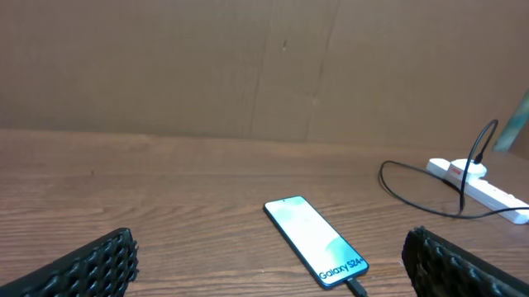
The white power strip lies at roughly 51.6 cm from the camera.
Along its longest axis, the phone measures 15.3 cm.
